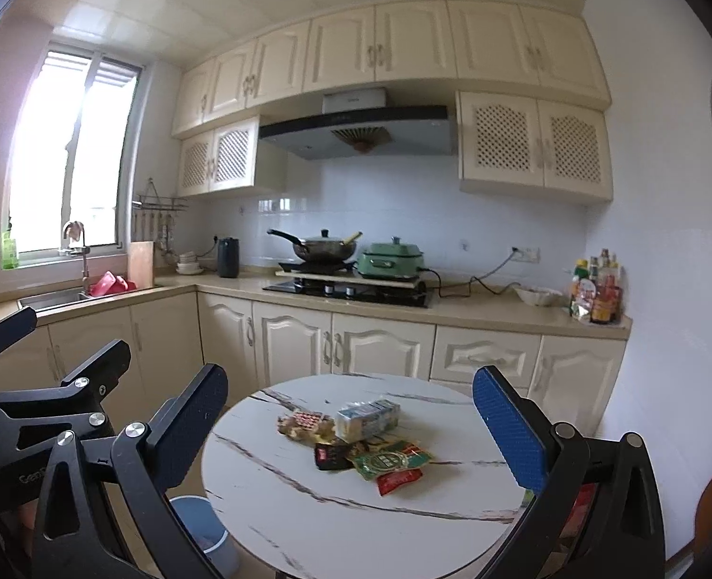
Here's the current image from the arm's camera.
How far away from the viewer does the spot at (x=538, y=392) sit?
1: 2.9 ft 2: 5.2 ft

1

Give me the depth of the spot at (x=458, y=228).
1: 4.7 ft 2: 6.8 ft

1

Between the spot at (x=405, y=226) and the spot at (x=458, y=228), what's the distance?
1: 0.3 ft 2: 0.9 ft 3: 0.2 ft 4: 0.5 ft

2

How far is it from the spot at (x=333, y=287) over to the spot at (x=97, y=237)?
1: 2.6 ft 2: 4.9 ft

2

Distance from the spot at (x=538, y=392) to the spot at (x=268, y=368)?
1: 3.8 ft 2: 1.9 ft

1

What's the range from the camera to the spot at (x=102, y=228)?
1: 2.2 ft 2: 4.1 ft

2

Tell me which of the spot at (x=268, y=368) and the spot at (x=405, y=226) is more distant from the lens.
1: the spot at (x=405, y=226) 2: the spot at (x=268, y=368)

1

Looking at this photo, what's the depth of the spot at (x=333, y=287)?
1: 7.3 ft 2: 4.1 ft

2

